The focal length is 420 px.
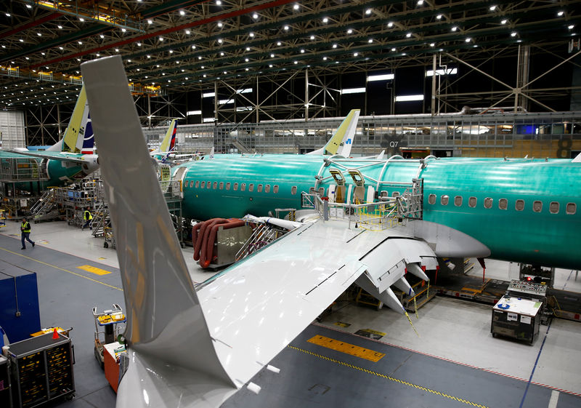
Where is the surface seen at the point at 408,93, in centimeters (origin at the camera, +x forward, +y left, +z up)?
(5062, -1430, 1337)

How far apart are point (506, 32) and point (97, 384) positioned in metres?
33.8

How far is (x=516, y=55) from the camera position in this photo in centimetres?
4362

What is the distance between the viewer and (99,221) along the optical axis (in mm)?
29391

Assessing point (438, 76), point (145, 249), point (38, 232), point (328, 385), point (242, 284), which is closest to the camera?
point (145, 249)

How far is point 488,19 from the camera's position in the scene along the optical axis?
28219 mm

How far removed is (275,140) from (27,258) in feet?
109

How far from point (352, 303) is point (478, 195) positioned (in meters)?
6.07

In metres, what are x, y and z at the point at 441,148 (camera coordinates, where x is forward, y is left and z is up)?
(39.88, -14.45, 5.34)

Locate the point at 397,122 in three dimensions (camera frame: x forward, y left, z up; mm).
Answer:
(41938, -10750, 8162)

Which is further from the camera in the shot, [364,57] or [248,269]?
[364,57]

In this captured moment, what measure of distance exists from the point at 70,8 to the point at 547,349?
30.9 metres

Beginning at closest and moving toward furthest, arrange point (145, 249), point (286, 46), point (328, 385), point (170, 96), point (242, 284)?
point (145, 249)
point (242, 284)
point (328, 385)
point (286, 46)
point (170, 96)

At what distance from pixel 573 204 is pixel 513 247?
2.33m

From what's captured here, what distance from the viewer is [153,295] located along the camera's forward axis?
4.30 meters

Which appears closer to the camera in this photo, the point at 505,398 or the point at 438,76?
the point at 505,398

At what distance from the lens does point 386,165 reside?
1764 cm

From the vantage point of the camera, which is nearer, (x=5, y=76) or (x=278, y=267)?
(x=278, y=267)

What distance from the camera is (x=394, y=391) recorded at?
32.6 ft

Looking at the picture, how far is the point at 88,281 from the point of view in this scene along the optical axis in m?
18.3

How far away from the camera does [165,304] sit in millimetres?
4336

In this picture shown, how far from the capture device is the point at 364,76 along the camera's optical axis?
5397 cm

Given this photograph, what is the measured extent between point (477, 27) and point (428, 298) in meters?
27.6
